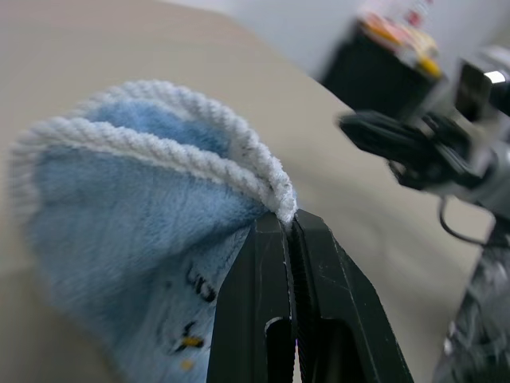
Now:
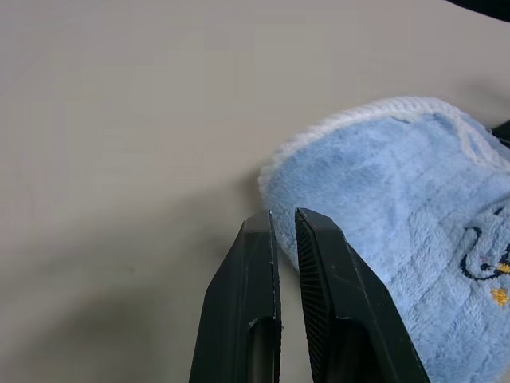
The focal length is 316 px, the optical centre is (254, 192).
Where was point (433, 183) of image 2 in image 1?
hidden
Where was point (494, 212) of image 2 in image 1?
hidden
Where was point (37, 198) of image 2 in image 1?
out of view
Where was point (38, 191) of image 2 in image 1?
out of view
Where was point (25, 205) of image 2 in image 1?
out of view
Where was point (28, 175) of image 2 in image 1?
out of view
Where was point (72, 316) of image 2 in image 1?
out of view
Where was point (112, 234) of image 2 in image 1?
out of view
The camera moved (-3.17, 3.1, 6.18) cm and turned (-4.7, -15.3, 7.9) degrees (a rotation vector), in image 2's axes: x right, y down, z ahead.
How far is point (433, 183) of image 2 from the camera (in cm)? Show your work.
Same point in image 1: hidden, so can't triangulate
Depth ~ 15.7 cm
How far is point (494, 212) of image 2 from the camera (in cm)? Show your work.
Same point in image 1: hidden, so can't triangulate
Depth ~ 14.6 cm
